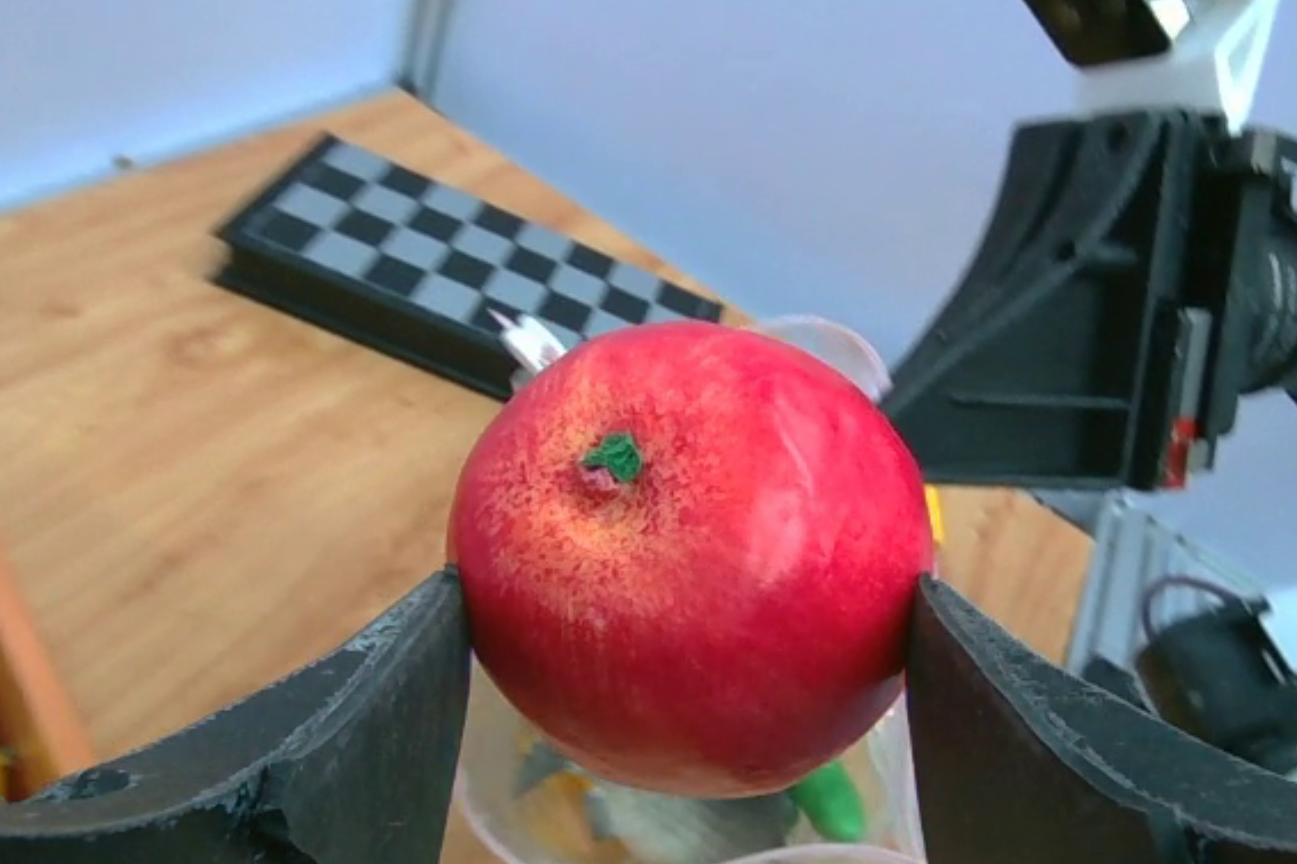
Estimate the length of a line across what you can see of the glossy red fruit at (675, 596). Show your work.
Actual span ~ 6.5 cm
Opposite edges: (629, 785), (742, 331)
Span in pixels = sqrt((742 - 629)**2 + (785 - 331)**2) = 468 px
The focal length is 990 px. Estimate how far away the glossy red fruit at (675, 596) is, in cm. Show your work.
Distance = focal length * actual span / span in pixels = 990 * 6.5 / 468 = 13.8 cm
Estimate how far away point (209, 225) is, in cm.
65.8
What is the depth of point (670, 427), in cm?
13.3
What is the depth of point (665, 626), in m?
0.124
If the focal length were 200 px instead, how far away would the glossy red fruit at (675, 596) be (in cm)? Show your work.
Distance = focal length * actual span / span in pixels = 200 * 6.5 / 468 = 2.8 cm
